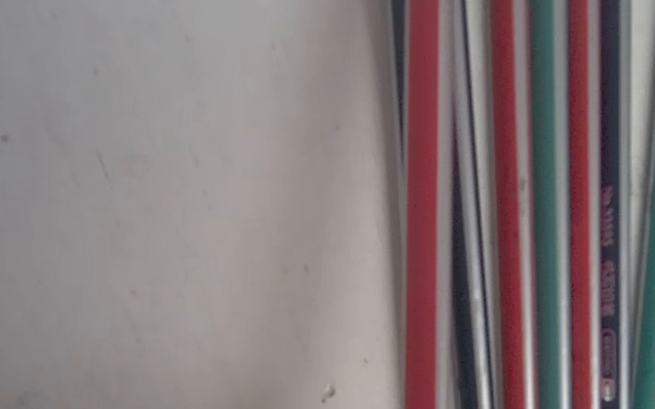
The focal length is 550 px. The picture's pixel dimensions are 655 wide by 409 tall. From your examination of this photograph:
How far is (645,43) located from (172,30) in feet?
0.316

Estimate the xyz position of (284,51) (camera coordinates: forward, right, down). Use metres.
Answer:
(0.104, -0.006, -0.023)

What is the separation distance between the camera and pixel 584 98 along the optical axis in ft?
0.382

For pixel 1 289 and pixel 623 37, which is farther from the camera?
pixel 623 37

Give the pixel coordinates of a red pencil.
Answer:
(422, 239)

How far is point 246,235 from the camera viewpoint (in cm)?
10.0

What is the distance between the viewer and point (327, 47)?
0.106 metres

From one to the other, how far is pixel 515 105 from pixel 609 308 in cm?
4.7

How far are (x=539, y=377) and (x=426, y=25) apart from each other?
7.0 centimetres

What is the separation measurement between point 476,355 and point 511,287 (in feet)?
0.050

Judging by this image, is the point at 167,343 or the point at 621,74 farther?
the point at 621,74

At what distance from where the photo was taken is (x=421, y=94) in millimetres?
93

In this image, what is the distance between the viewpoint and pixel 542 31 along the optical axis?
0.115 m

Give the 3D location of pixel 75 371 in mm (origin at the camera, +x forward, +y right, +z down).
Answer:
(93, -41, 27)

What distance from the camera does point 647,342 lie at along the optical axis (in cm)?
11.7

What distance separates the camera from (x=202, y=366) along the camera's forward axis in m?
0.097

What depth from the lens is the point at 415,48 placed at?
0.312 ft

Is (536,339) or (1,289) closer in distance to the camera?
(1,289)
